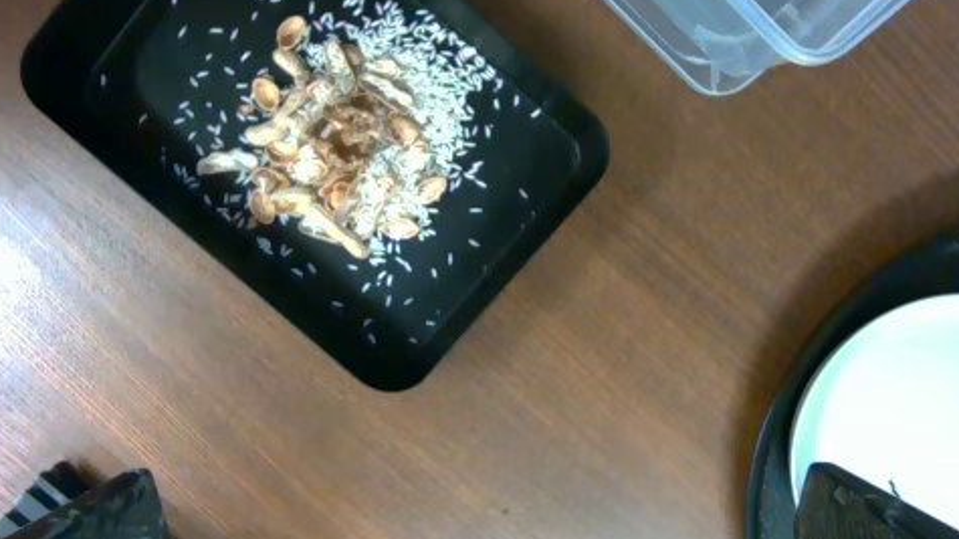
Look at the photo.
forward gap from fingertips along the gripper's pointing direction to the plate seen at x=957, y=408:
24.1 centimeters
sideways alignment to the plate seen at x=957, y=408:
right 28.0 centimeters
